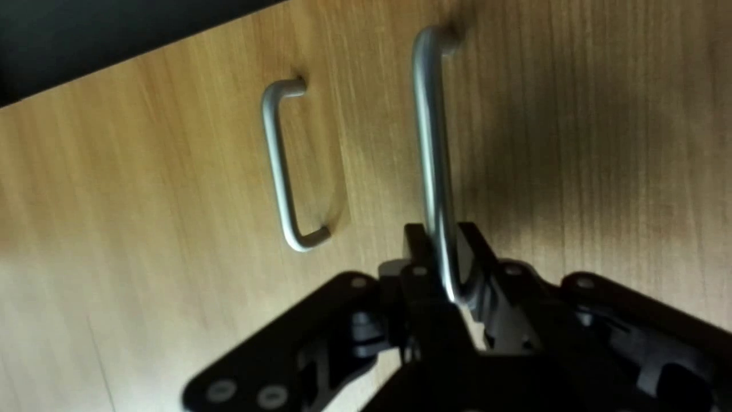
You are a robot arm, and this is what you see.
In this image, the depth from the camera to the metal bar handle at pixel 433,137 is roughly 152 mm.
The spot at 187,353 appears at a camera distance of 405 mm.
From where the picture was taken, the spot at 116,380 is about 502 mm away.
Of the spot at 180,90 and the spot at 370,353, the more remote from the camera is the spot at 180,90.
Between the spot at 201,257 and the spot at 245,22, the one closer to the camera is the spot at 245,22.
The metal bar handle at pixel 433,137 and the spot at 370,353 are 78 mm apart.
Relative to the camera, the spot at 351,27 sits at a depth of 236 mm.
